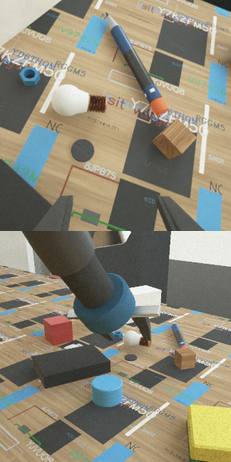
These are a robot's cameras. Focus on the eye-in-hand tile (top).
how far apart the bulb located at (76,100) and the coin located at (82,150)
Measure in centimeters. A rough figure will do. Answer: 4 centimeters
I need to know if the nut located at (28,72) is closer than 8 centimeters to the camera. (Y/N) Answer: N
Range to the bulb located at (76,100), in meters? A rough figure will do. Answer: 0.17 meters
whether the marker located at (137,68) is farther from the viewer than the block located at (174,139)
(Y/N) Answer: Y
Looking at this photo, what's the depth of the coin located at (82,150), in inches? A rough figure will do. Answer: 7 inches
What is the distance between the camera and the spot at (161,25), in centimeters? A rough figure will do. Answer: 28 centimeters
